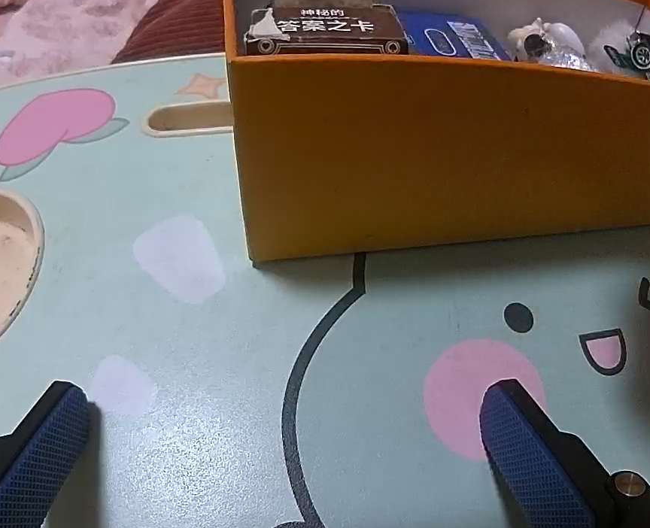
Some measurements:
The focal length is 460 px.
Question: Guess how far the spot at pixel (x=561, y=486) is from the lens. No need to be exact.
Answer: roughly 0.07 metres

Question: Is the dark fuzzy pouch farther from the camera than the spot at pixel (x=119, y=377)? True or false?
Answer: no dark fuzzy pouch in view

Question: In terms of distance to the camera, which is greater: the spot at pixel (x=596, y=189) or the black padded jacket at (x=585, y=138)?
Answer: no black padded jacket in view

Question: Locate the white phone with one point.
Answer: no white phone in this image

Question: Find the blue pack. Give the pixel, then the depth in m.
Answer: (x=453, y=36), 0.17 metres

